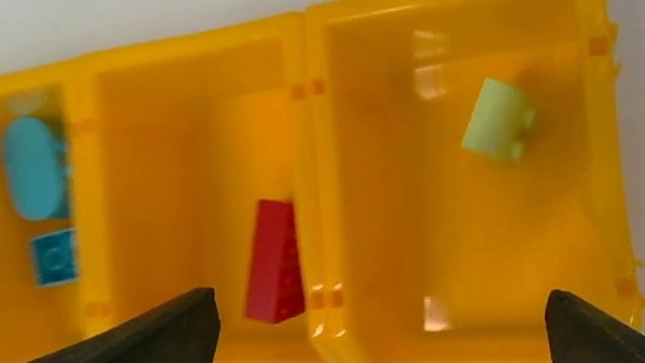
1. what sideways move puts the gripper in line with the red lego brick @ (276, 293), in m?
It's 0.059 m left.
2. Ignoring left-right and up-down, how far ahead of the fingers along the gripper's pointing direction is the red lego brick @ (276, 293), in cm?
About 8.5 cm along the axis.
